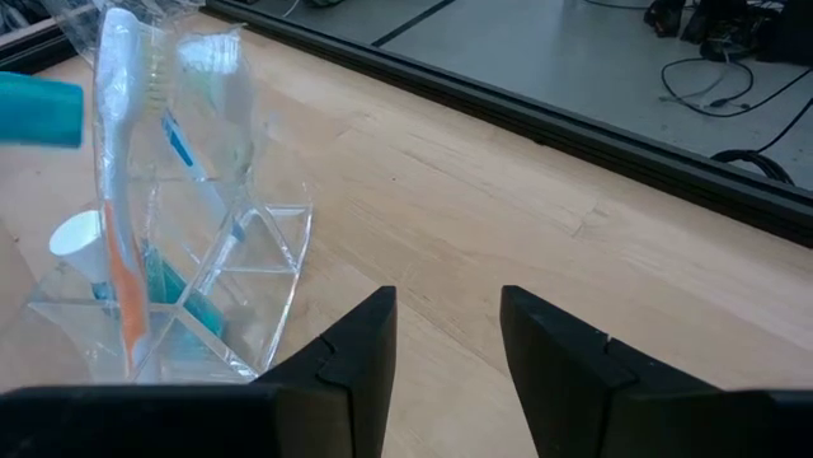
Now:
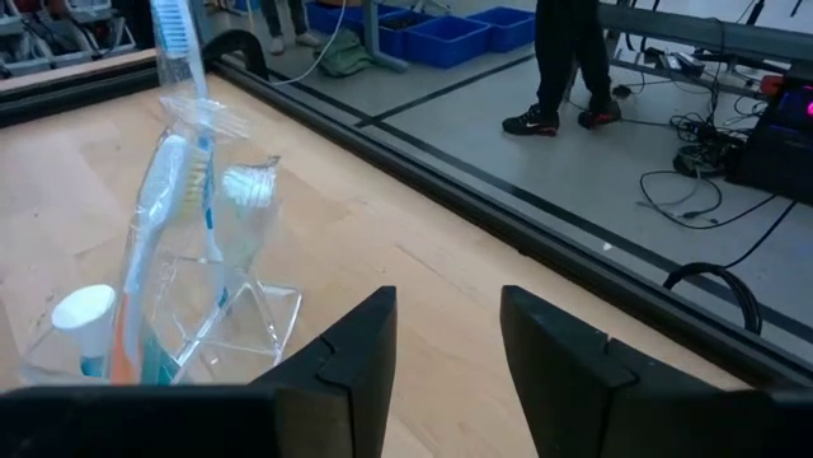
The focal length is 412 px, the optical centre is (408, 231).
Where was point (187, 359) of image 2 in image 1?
[209, 287]
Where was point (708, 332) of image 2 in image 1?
[750, 194]
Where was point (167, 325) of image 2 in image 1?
[182, 259]
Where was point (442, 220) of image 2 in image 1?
[450, 121]
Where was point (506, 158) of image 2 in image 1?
[514, 69]
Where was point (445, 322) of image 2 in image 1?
[463, 221]
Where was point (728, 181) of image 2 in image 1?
[760, 60]
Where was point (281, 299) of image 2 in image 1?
[291, 220]
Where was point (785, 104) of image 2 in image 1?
out of view
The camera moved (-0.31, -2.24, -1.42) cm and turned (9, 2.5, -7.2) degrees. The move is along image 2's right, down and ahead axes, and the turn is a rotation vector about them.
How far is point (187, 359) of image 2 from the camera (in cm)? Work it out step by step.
Same point in image 1: (209, 287)
Lens distortion: small
With the camera's turn undone = (209, 287) rotated by (-9, -2.5, 7.2) degrees = (170, 328)
Disparity in y = 328 - 359 = -31 px
Pixels from centre = 328 - 231 = 97 px
Depth = (focal length · move down - pixels from centre · move ahead) / disparity = (412 · (-2.24) - 97 · (-1.42)) / (-31) = (-922.88 - (-137.74)) / (-31) = -785.14 / (-31) = 25.3 cm
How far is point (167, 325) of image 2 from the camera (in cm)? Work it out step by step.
Same point in image 1: (182, 259)
Lens distortion: small
With the camera's turn undone = (182, 259) rotated by (-9, -2.5, 7.2) degrees = (148, 295)
Disparity in y = 295 - 325 = -30 px
Pixels from centre = 295 - 231 = 64 px
Depth = (focal length · move down - pixels from centre · move ahead) / disparity = (412 · (-2.24) - 64 · (-1.42)) / (-30) = (-922.88 - (-90.88)) / (-30) = -832 / (-30) = 27.7 cm
